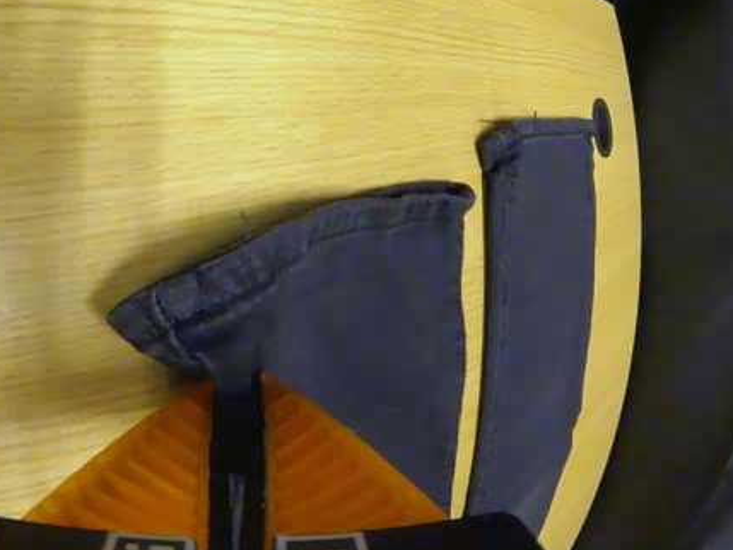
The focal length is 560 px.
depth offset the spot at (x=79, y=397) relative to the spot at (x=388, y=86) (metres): -0.080
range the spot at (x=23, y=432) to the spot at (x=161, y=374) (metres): 0.046
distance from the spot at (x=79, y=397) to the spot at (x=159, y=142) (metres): 0.087
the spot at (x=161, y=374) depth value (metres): 0.154
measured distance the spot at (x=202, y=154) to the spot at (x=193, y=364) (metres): 0.072
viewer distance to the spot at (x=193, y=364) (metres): 0.156
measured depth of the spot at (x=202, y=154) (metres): 0.154
